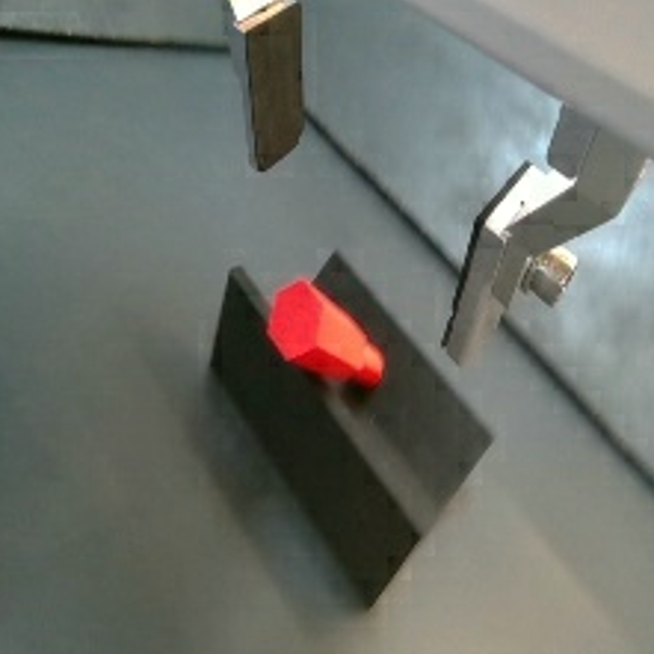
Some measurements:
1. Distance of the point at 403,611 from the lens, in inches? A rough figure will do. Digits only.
8
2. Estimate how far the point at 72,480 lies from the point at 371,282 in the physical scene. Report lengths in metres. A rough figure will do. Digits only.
0.22
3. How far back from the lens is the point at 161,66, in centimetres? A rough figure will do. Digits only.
42
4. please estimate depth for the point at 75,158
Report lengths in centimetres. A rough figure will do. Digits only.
30
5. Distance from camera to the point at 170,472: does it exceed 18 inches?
No
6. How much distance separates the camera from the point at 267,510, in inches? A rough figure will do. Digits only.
8
